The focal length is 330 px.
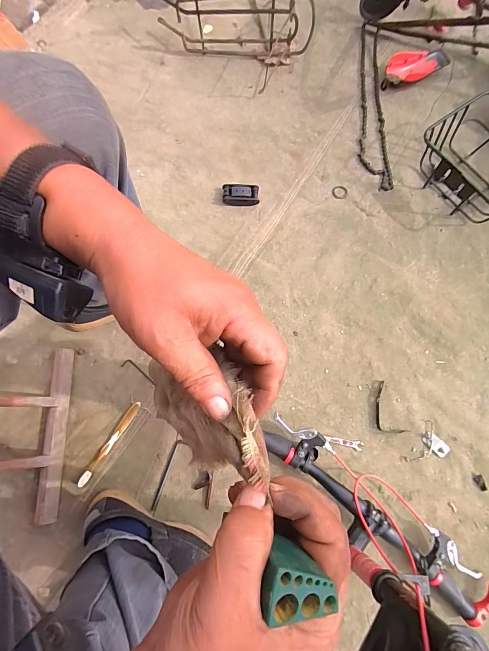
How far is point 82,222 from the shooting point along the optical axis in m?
0.19

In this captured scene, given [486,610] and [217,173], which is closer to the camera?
[486,610]

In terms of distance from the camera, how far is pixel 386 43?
84.3 centimetres

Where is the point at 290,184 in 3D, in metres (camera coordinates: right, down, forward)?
(0.110, -0.341, 0.793)

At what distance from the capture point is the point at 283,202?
2.575 ft

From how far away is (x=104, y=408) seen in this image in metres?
0.68

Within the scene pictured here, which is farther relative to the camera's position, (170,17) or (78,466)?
(170,17)

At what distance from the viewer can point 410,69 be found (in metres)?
0.82

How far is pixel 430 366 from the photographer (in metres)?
0.71

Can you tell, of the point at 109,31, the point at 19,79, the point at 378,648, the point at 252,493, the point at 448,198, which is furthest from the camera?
the point at 109,31

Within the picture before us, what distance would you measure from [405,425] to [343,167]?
2.023 ft

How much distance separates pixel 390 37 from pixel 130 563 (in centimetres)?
124.0

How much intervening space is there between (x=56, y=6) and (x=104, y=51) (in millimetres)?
191

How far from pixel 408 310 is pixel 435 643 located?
556 mm

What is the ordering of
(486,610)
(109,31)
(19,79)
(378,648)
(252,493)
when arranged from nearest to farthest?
(252,493)
(19,79)
(378,648)
(486,610)
(109,31)

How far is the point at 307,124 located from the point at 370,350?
1.898 ft

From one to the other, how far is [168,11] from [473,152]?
854 millimetres

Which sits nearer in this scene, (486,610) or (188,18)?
(486,610)

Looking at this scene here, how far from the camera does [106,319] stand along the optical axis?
69.6cm

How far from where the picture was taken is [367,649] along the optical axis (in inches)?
15.74

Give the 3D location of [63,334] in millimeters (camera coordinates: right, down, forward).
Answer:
(-393, 19, 712)

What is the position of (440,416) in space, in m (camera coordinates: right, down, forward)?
(0.406, 0.188, 0.681)

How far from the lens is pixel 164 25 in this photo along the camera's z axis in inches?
34.48
